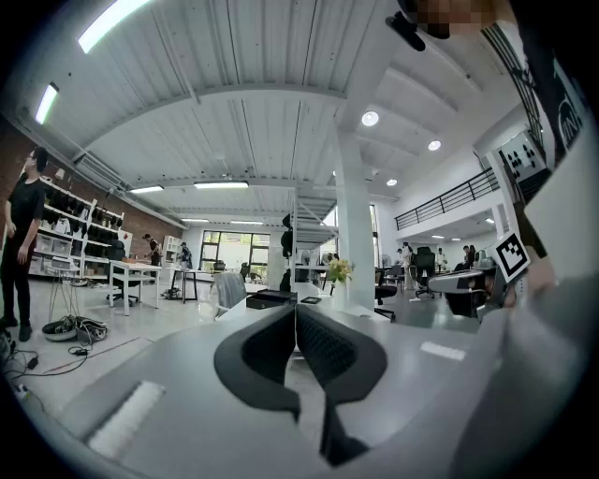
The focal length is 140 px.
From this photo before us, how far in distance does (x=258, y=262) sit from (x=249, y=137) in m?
4.039

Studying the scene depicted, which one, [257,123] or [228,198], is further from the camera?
[228,198]

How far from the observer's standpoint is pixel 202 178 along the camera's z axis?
9.623 ft

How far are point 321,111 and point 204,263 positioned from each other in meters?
5.497

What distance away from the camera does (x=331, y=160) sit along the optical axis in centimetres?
236.5

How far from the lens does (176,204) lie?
420.0cm

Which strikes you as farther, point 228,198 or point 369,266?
point 228,198

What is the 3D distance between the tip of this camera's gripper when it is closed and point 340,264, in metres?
0.729

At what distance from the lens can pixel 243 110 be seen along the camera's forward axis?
1.489 meters

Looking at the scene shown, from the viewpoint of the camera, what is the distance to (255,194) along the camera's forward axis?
384.7cm

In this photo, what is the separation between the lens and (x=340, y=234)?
134.7 cm

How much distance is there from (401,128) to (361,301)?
2.956m

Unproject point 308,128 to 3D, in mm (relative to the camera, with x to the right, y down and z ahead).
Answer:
(192, -1638, 1818)

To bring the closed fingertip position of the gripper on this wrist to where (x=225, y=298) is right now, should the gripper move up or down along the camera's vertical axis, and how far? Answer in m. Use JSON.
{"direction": "down", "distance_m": 0.628}

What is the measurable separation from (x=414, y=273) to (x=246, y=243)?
5.547 metres

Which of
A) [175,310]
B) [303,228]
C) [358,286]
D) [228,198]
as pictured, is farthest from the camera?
[228,198]

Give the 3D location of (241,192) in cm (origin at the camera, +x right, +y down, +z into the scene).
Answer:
(-150.4, -125.6, 371.8)

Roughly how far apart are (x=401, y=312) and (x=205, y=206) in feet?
20.383

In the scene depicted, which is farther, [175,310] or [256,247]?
[256,247]

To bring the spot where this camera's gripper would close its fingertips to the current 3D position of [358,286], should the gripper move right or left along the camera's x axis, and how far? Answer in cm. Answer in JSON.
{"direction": "right", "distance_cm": 52.3}

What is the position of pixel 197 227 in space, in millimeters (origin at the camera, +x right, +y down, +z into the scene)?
(-3761, -350, 4747)

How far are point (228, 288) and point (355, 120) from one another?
256.5 cm

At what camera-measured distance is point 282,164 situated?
8.648ft

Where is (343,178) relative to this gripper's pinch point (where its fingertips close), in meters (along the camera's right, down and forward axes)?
(0.469, -0.647, 1.213)

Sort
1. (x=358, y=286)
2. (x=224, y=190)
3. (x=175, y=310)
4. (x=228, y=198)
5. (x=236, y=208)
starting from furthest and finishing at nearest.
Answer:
(x=236, y=208) → (x=228, y=198) → (x=224, y=190) → (x=175, y=310) → (x=358, y=286)

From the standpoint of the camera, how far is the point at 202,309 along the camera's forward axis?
2.479m

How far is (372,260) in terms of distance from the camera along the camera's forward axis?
1147mm
